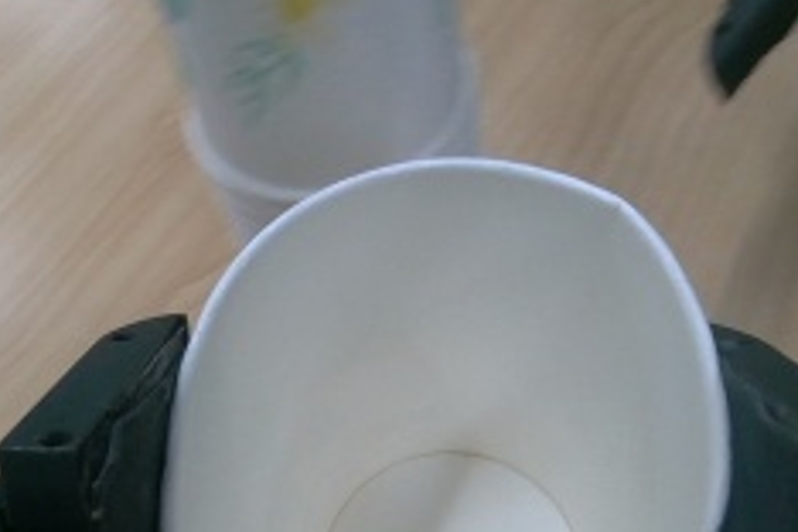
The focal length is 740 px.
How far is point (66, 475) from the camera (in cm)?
6.9
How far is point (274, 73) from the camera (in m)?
0.145
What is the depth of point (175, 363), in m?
0.091
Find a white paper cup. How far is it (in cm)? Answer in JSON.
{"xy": [451, 445], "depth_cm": 13.8}
